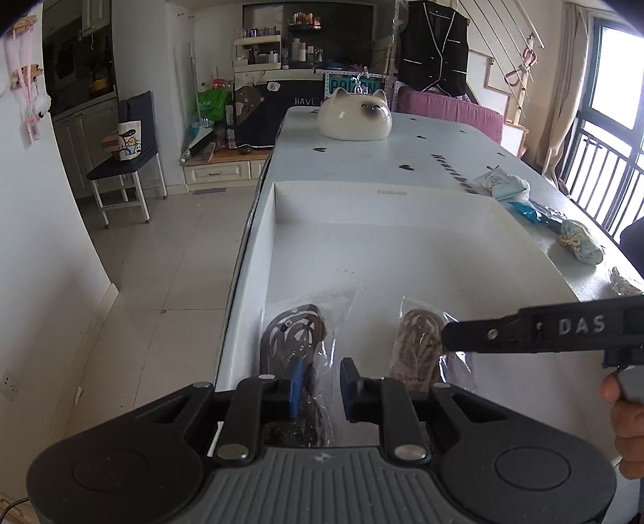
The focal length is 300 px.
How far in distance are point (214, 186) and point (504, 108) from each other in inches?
86.86

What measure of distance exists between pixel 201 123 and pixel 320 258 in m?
2.096

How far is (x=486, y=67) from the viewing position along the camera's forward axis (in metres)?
1.366

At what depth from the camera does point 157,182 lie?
1861 mm

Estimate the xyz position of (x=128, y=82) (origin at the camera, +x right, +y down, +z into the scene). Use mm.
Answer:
(-1276, -1397, 1314)

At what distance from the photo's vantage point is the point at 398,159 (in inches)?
20.72

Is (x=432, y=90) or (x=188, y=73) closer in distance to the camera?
(x=432, y=90)

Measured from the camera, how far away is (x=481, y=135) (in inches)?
32.52

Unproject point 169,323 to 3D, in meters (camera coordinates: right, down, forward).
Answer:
(-0.636, 0.129, 1.151)

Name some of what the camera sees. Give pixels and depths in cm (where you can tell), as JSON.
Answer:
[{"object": "tan cord", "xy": [414, 343]}, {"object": "pale packet", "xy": [500, 184], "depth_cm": 42.3}, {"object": "dark brown cord", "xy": [294, 333]}, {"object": "cream cat-shaped bowl", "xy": [353, 117], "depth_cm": 56.0}, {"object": "knotted pouch", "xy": [579, 246]}, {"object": "white tray", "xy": [362, 189], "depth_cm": 30.9}]

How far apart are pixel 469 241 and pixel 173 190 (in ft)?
7.108

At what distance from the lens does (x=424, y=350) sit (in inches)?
7.06

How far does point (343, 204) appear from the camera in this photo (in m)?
0.319

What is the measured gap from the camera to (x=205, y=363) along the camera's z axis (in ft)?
3.395

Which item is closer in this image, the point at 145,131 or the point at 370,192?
the point at 370,192

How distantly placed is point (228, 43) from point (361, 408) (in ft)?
8.362

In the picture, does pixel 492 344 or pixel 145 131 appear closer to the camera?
pixel 492 344

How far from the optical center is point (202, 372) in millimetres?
1009
